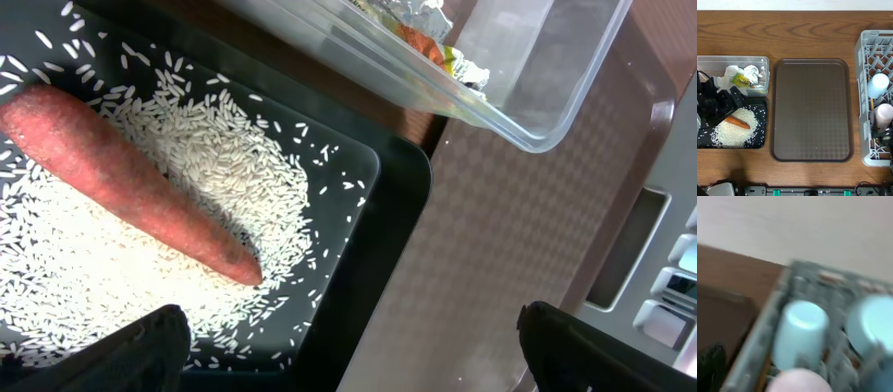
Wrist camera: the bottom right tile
Is the pinkish-white cup at column 798, row 382 less than 4.2 cm from where the fingers end?
1: No
2: Yes
Answer: 1: No
